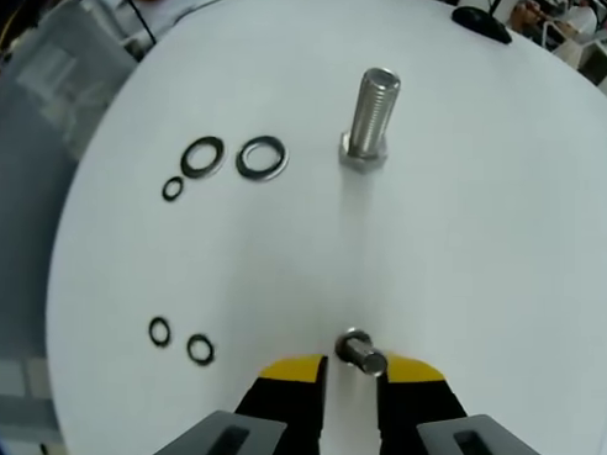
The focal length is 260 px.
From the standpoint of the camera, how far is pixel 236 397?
0.121 metres

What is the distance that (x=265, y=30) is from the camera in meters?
0.234

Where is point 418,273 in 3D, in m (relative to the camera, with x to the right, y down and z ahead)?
(0.066, 0.026, 0.139)

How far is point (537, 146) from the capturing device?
0.170 meters

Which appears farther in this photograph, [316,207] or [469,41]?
[469,41]

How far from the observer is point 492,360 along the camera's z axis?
11.6cm

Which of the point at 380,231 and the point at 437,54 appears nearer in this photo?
the point at 380,231

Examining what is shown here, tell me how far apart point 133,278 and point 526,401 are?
0.285 m

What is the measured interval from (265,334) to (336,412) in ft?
0.191

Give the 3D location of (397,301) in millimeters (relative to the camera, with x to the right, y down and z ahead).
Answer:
(52, 41, 134)

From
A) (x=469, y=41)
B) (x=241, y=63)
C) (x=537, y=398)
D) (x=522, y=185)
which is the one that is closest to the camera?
(x=537, y=398)

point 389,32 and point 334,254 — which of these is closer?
point 334,254

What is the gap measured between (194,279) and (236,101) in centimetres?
13.9

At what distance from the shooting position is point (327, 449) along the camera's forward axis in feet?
0.353

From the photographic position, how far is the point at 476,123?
17.7 centimetres

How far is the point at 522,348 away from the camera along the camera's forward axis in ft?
0.380

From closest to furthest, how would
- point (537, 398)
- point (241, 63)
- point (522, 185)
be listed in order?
1. point (537, 398)
2. point (522, 185)
3. point (241, 63)

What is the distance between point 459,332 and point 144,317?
194mm

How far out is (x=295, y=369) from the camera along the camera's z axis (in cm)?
8.7

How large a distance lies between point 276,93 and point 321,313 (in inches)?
6.57

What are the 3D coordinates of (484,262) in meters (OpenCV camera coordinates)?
(0.115, 0.021, 0.138)

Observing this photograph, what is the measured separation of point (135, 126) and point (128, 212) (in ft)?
0.302

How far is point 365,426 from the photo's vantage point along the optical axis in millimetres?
111
